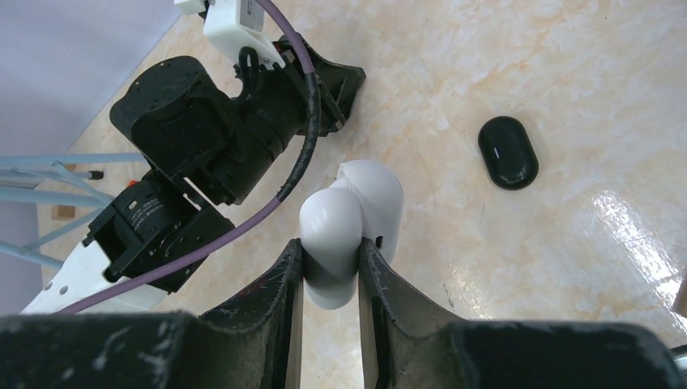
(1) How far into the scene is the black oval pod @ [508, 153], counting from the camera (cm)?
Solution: 29.5cm
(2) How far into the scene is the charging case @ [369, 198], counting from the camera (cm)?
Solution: 13.6cm
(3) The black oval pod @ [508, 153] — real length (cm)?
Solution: 6.6cm
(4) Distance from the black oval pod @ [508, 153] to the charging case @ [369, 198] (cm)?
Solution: 20.8cm
